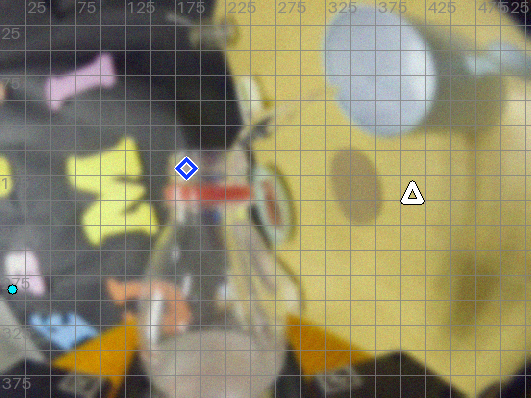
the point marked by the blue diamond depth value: 8 centimeters
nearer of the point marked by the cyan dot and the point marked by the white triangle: the point marked by the white triangle
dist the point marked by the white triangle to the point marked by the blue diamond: 19 centimeters
